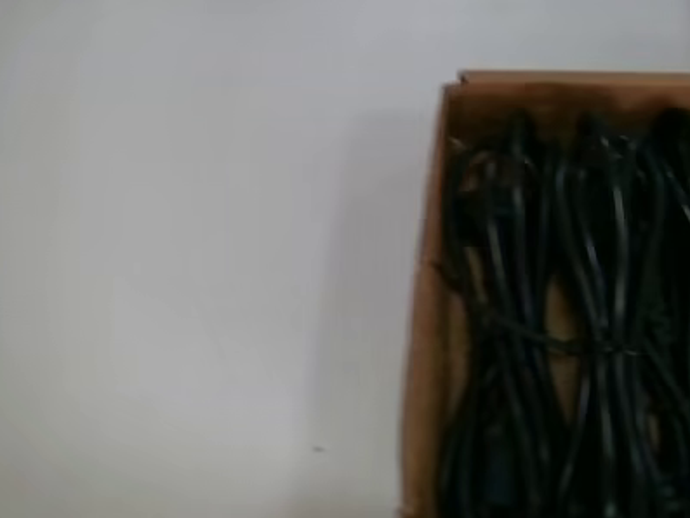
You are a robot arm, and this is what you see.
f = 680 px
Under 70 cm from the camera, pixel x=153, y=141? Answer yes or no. Yes
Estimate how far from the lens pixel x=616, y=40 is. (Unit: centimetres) Estimated at 35.5 cm.
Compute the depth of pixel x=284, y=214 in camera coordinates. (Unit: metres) Looks like 0.346 m.
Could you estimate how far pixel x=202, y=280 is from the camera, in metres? It's about 0.340 m away.
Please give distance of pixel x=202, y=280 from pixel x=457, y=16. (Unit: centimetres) About 19.9 cm, straight-line.
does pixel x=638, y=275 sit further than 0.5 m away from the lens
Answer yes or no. No
